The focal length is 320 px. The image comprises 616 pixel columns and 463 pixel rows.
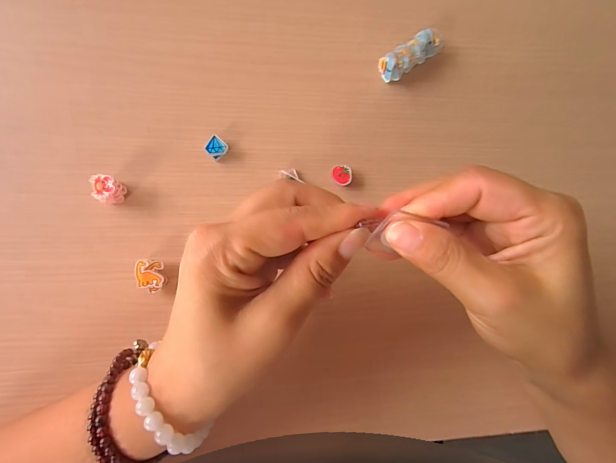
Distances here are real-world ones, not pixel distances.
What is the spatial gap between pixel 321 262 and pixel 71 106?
200 millimetres

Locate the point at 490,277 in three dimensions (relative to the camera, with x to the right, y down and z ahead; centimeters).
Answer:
(7.6, 1.9, 13.1)

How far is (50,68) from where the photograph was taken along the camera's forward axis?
0.695ft

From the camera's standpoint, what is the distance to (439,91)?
0.778 ft

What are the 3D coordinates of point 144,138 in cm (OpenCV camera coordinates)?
(-10.9, -6.2, 21.2)

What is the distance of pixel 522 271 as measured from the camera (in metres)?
0.136

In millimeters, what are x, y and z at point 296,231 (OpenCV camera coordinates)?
(-5, 0, 132)

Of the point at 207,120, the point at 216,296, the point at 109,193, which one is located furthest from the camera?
the point at 207,120

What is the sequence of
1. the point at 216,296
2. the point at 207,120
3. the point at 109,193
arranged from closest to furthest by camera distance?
the point at 216,296 → the point at 109,193 → the point at 207,120

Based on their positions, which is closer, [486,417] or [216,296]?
[216,296]

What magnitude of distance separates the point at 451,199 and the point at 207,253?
105 millimetres

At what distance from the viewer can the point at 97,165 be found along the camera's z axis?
208 millimetres

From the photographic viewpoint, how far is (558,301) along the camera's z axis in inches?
5.12

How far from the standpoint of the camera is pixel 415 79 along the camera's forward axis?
23.5 cm

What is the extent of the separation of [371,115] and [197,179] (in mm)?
132

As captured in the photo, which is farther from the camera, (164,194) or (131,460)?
(164,194)

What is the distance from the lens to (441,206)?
13.8 centimetres

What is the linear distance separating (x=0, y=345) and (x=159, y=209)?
12.4cm

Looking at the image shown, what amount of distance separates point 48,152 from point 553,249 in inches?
11.26

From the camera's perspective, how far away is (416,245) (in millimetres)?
140

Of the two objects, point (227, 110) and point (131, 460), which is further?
point (227, 110)

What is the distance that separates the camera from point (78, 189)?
0.204 m

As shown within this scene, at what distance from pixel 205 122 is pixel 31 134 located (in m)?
0.110
